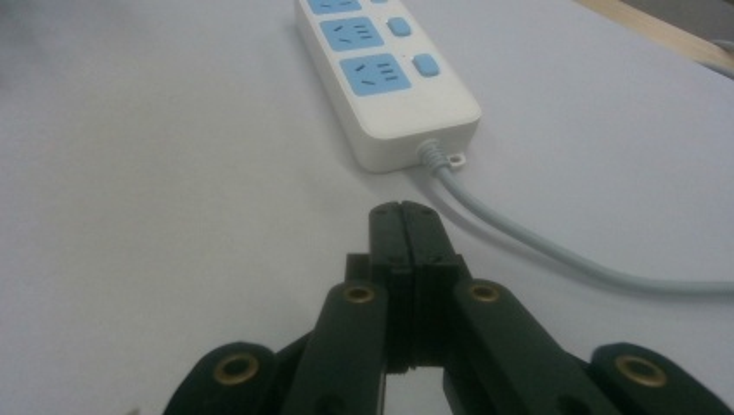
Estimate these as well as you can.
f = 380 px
the strip seen at <390, 78> z-depth:
21.6 centimetres.
farther from lens, the surface at <636, 280> or the surface at <234, 31>:
The surface at <234, 31>.
the surface at <577, 66> or the surface at <193, 236> in front:
The surface at <193, 236>.
